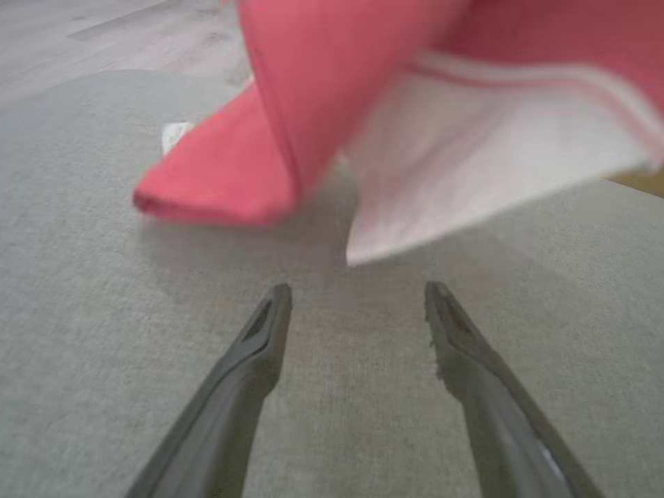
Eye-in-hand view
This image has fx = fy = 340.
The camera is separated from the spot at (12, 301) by 15.6 centimetres.
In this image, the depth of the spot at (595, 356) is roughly 18.7 centimetres.
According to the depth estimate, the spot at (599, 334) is 19.9 centimetres from the camera.
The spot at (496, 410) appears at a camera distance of 6.2 centimetres.
